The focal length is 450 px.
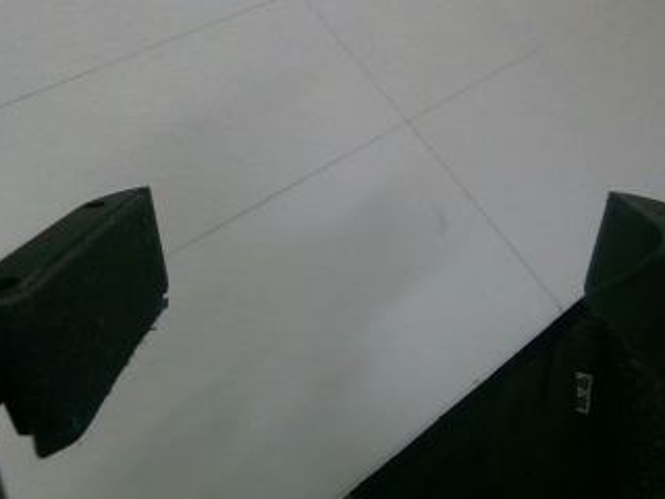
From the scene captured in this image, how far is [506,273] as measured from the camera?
0.185 metres

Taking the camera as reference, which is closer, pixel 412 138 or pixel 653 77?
pixel 412 138

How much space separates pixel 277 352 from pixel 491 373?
0.081 m

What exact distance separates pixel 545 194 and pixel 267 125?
0.128 metres

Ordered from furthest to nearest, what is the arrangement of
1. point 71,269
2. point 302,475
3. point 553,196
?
point 553,196 > point 302,475 > point 71,269

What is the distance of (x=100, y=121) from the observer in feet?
0.613

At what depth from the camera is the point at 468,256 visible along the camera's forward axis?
0.608ft

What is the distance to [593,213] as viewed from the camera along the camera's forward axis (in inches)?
7.92

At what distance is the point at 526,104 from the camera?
218mm

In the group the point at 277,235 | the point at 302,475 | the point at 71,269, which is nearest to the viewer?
the point at 71,269

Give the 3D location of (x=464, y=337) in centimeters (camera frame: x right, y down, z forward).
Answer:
(5.1, 3.4, 17.3)

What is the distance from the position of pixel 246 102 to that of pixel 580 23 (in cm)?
19.1

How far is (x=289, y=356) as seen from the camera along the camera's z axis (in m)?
0.162

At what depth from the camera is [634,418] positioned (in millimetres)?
198

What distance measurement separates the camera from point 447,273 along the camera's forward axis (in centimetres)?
18.2

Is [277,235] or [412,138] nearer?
[277,235]

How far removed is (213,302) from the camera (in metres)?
0.166

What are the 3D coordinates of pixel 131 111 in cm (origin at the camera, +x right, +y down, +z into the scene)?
(-8.4, -5.8, 19.0)

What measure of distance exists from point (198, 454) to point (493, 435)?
11.6 centimetres

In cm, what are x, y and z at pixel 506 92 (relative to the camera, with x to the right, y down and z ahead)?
(8.6, -7.8, 22.0)

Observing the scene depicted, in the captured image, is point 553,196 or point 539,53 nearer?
point 553,196

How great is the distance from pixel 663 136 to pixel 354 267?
0.178m

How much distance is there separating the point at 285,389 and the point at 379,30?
0.580ft
